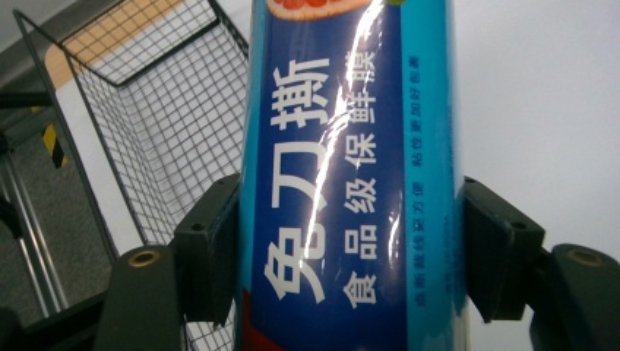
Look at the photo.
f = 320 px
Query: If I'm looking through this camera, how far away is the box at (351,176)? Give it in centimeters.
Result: 6.6 cm
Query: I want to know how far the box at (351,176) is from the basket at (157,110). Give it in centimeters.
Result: 34.2 cm
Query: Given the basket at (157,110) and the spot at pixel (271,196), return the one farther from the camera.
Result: the basket at (157,110)
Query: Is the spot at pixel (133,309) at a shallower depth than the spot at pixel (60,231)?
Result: yes
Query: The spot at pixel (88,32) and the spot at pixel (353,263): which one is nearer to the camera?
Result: the spot at pixel (353,263)
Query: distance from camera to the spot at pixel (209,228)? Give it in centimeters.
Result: 7.0 cm
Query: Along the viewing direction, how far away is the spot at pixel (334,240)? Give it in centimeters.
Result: 6.5 cm
